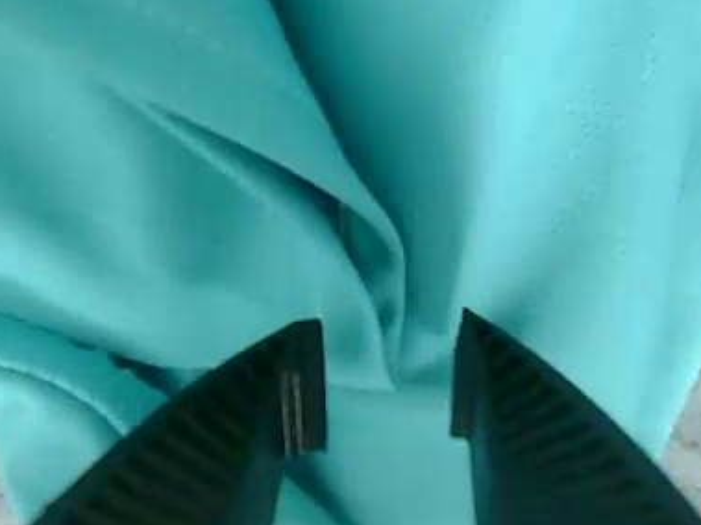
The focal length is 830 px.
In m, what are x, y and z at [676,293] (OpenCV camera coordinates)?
(0.060, 0.006, 0.155)

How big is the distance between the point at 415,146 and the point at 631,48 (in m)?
0.04

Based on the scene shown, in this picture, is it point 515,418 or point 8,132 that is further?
point 8,132

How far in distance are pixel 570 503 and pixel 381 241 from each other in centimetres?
5.8

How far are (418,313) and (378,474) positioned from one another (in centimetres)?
4.0

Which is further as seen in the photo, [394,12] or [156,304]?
[156,304]

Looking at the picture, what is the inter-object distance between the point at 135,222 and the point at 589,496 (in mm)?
80

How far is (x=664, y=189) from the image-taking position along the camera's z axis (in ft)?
0.45

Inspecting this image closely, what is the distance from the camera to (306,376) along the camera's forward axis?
0.406 feet

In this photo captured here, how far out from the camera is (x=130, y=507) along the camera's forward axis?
0.09m

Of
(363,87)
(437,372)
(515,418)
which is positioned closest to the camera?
(515,418)

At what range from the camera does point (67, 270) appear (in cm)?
13.8

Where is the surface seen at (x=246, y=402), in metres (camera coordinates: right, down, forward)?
(-0.014, 0.019, 0.113)

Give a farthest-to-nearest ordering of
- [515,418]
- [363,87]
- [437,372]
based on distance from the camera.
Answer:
[437,372] → [363,87] → [515,418]

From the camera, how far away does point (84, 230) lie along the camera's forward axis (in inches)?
5.32

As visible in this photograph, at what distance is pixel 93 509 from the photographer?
93 mm

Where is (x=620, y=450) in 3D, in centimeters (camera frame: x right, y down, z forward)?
(3.1, 2.1, 9.6)

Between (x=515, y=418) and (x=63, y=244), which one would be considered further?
(x=63, y=244)

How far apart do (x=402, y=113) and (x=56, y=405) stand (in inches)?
3.05

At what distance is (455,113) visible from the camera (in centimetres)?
12.7

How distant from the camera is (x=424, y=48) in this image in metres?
0.12

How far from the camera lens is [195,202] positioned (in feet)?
0.44
